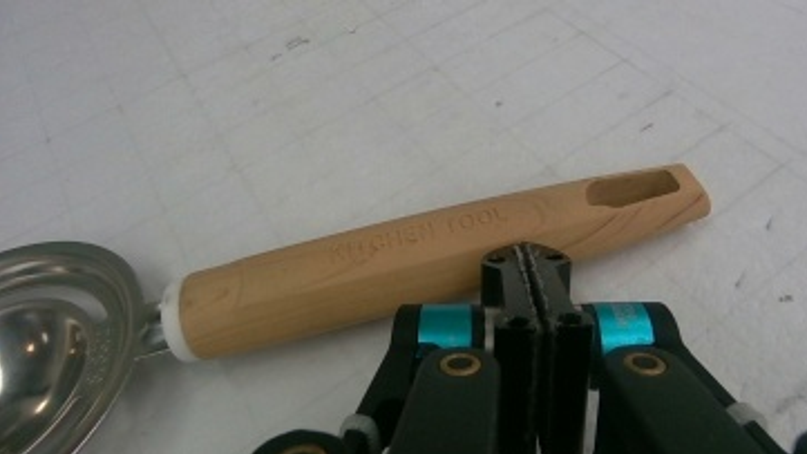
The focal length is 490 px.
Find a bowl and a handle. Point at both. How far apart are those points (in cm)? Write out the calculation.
Bowl: at (41, 358), depth: about 10.9 cm
Handle: at (445, 253), depth: about 9.3 cm
Offset in the image plane: about 9.5 cm
Depth offset = 10.9 - 9.3 = 1.6 cm
Straight-line distance = sqrt(offset in the image plane^2 + depth offset^2) = sqrt(9.5^2 + 1.6^2) = 9.6 cm
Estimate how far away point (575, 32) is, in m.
0.162
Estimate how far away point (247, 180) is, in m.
0.142
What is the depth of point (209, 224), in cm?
13.5
